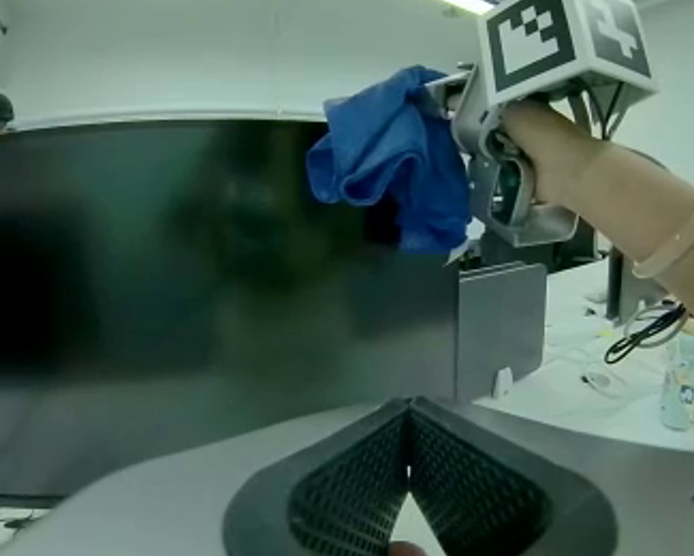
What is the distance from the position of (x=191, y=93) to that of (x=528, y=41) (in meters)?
3.203

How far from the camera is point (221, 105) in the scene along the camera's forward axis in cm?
256.3

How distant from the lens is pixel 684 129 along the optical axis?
1470mm

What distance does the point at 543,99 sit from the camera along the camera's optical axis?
0.166 meters

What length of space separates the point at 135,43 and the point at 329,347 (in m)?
3.440

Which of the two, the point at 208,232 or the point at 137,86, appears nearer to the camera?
the point at 208,232

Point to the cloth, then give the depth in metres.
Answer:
[396,157], 0.236 metres

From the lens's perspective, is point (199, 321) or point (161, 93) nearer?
point (199, 321)

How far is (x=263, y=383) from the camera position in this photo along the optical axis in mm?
303

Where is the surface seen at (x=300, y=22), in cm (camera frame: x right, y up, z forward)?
(-54.6, 244.6, 261.3)

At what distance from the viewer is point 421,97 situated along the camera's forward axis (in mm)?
243

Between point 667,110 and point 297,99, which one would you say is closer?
point 667,110

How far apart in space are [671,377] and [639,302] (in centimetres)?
56.4

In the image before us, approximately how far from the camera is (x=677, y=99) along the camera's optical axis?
1441 millimetres

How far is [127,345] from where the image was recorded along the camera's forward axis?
257 millimetres

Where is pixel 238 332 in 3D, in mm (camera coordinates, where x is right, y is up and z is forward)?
(-97, -49, 286)

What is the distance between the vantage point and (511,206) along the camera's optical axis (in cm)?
20.1

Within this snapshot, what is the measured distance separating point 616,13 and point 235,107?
305.2 cm

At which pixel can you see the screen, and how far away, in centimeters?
(150, 279), 25.4 centimeters
